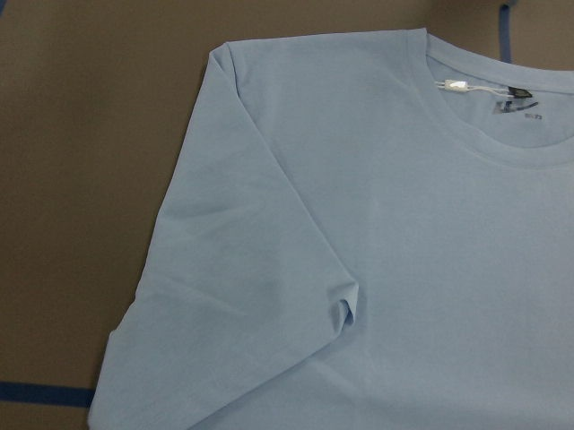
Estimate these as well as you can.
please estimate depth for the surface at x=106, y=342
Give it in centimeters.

24.3 centimetres

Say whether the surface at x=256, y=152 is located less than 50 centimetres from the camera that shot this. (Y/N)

Y

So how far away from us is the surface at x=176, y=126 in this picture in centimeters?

29.3 centimetres

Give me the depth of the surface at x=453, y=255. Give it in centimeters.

29.0 centimetres

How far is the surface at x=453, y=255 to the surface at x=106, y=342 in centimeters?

23.1 centimetres

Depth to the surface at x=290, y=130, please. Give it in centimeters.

30.4 centimetres

